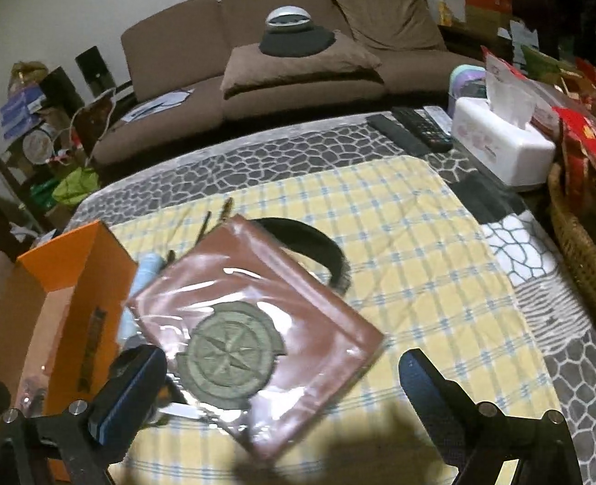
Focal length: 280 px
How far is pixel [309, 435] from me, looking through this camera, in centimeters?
approximately 18.6 centimeters
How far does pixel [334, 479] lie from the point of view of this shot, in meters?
approximately 0.157 meters
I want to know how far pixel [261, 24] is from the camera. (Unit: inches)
approximately 44.7 inches
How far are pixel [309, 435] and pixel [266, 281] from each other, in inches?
approximately 5.2 inches
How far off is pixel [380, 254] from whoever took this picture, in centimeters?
approximately 29.9 centimeters
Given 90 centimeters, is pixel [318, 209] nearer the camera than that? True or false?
true
